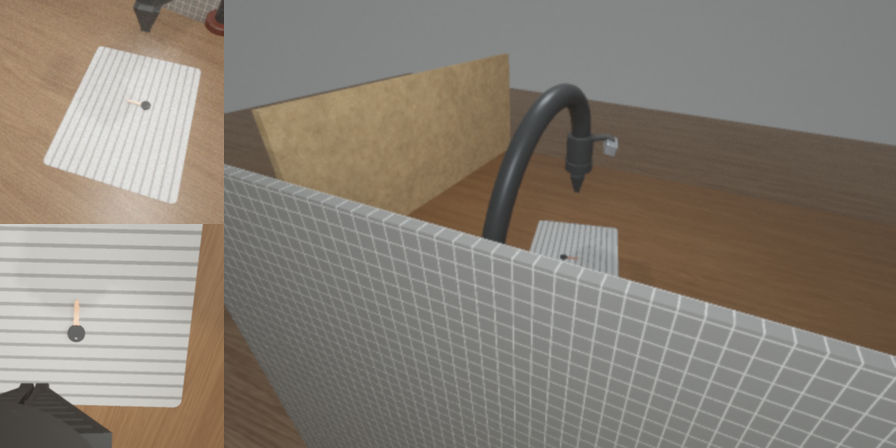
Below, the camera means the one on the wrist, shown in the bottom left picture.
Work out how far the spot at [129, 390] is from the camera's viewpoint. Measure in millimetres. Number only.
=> 371
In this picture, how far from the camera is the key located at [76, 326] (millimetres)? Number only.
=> 340
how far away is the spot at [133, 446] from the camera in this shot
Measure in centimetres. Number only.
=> 40
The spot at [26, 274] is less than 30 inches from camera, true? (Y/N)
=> Y.
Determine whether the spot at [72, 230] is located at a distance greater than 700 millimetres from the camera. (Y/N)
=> N.
